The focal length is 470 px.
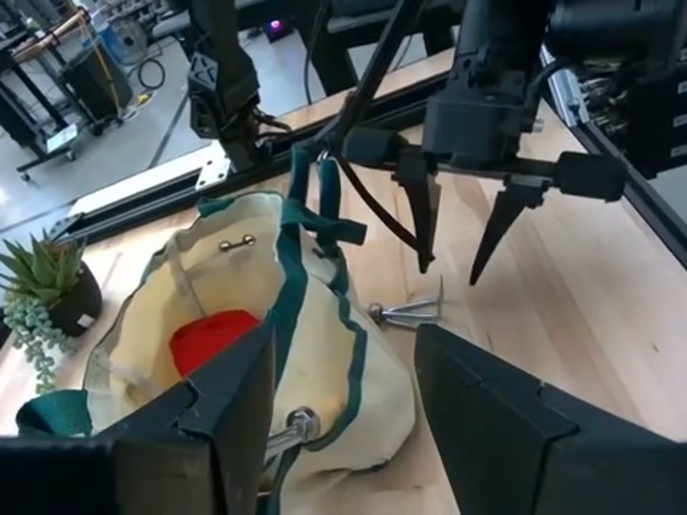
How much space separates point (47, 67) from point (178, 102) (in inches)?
45.36

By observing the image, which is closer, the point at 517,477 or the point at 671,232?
the point at 517,477

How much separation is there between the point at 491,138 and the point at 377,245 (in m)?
0.191

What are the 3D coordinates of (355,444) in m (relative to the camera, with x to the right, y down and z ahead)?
(0.007, 0.108, 0.268)

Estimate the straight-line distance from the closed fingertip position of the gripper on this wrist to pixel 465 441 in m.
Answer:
0.037

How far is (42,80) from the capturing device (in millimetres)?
3786

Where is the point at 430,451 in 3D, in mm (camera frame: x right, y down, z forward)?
(55, 124, 300)

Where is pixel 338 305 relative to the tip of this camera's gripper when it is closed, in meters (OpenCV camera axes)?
(-0.004, 0.007, 0.156)

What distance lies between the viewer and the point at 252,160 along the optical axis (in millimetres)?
614

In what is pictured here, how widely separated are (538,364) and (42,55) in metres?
4.537

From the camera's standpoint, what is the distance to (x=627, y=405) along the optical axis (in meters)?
0.282

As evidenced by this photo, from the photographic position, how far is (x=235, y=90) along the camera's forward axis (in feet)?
1.792

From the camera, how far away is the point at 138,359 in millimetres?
281

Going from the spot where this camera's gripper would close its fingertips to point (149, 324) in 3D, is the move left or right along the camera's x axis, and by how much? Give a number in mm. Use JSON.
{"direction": "left", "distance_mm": 133}

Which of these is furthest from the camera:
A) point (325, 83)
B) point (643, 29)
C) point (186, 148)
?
point (186, 148)

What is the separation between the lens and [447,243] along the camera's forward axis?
42.4 cm

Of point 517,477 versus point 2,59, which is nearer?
point 517,477

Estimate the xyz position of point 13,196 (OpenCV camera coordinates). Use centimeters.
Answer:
(-268.6, -49.7, 353.9)

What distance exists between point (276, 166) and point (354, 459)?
42.4 centimetres

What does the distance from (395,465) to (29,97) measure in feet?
15.339

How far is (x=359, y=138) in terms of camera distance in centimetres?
35.3

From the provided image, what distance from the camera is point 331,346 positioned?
0.243 metres

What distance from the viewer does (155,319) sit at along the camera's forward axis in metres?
0.313

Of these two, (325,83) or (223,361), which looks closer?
(223,361)

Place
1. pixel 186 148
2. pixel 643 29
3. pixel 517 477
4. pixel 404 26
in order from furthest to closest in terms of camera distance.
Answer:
1. pixel 186 148
2. pixel 404 26
3. pixel 643 29
4. pixel 517 477

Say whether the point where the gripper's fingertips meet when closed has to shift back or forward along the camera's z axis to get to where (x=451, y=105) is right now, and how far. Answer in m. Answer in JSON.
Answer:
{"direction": "forward", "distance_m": 0.175}

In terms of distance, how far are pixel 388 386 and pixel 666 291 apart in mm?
200
